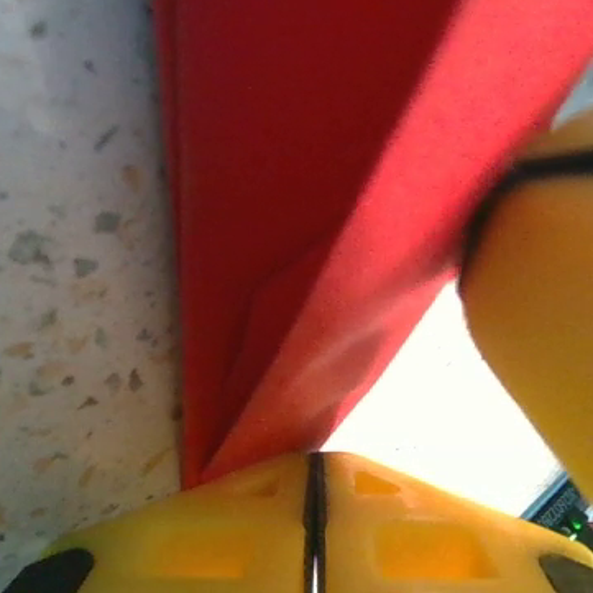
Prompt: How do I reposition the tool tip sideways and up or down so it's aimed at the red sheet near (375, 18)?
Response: 4 mm right and 67 mm up in the end effector's frame.

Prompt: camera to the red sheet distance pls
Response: That's 44 mm.

